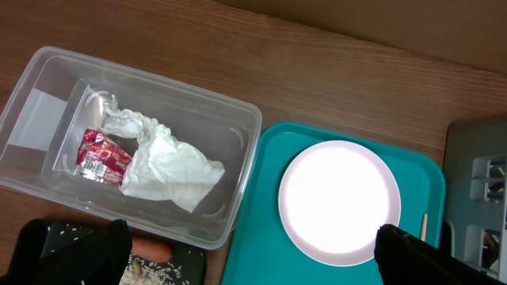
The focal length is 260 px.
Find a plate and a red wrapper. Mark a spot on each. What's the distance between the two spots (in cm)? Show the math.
Plate: pixel (338, 194), depth ≈ 40.7 cm
Red wrapper: pixel (104, 159), depth ≈ 38.3 cm
Gap across the image ≈ 36.1 cm
Depth gap = 40.7 - 38.3 = 2.4 cm
Total distance = √(gap across the image² + depth gap²) = √(36.1² + 2.4²) = 36.2 cm
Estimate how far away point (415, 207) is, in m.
0.41
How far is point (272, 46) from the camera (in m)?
0.46
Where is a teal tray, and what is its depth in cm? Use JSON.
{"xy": [266, 261], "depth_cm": 39.3}
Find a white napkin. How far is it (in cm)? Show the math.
Pixel: (171, 173)
Opposite edges: (126, 195), (169, 130)
Size in pixels = √((169 - 126)² + (195 - 130)²) = 78 px
Actual size ≈ 10.8 cm
Distance from the camera = focal length × actual size / size in pixels = 260 × 10.8 / 78 = 36.0 cm
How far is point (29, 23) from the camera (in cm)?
46.0
